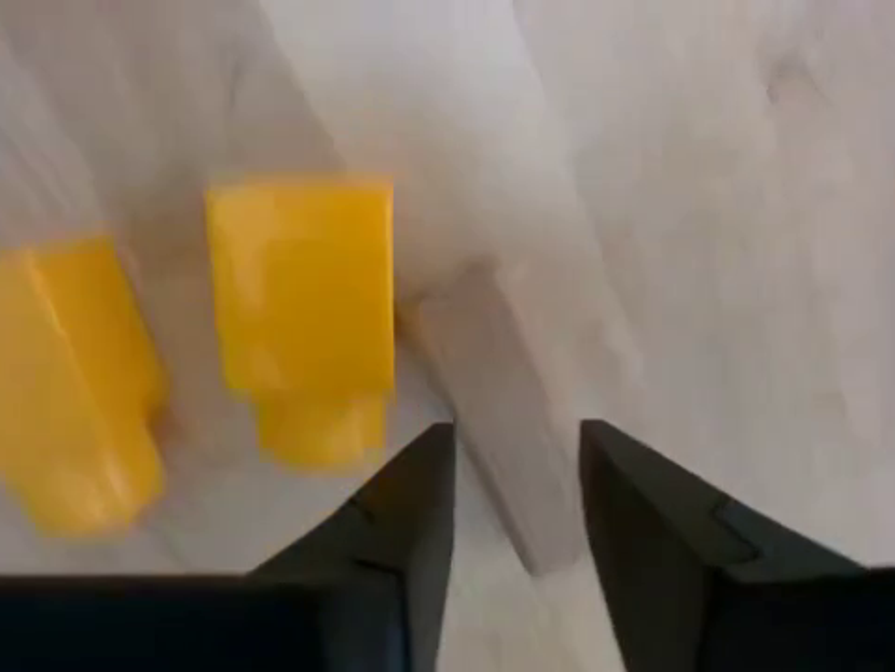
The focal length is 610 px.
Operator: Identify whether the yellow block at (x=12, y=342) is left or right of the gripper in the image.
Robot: Left
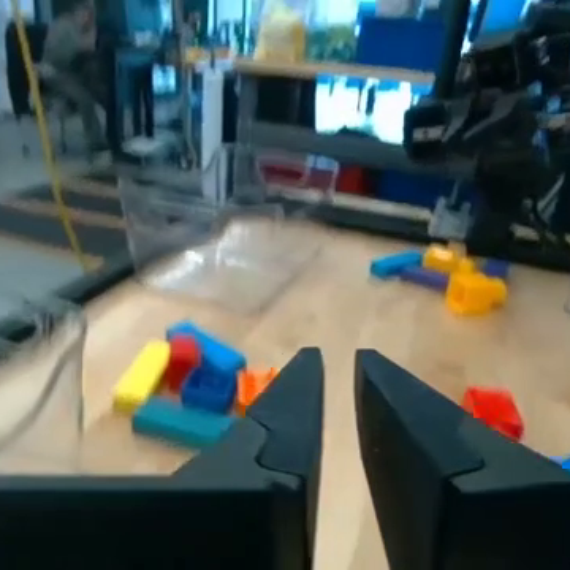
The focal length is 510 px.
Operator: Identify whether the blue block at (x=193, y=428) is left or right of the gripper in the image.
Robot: Left
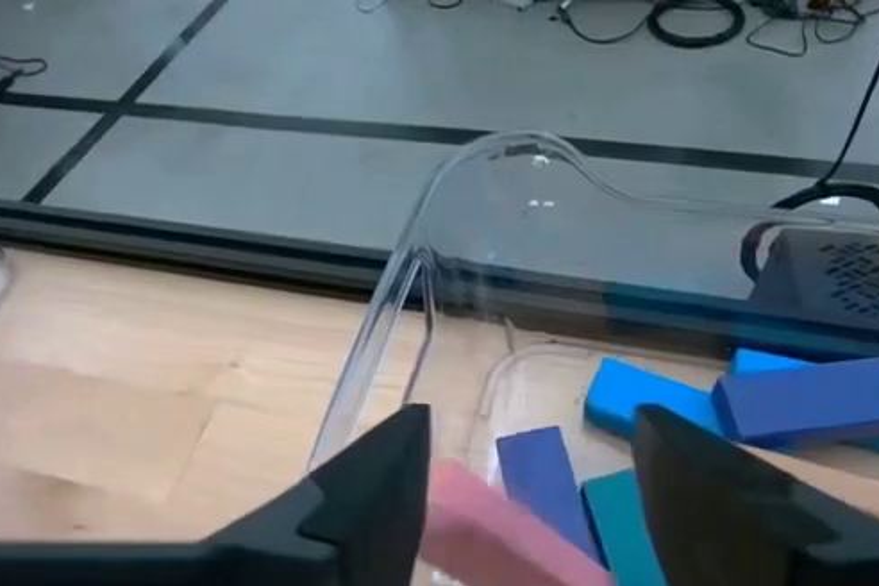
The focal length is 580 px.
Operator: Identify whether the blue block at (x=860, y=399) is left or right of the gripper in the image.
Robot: Right
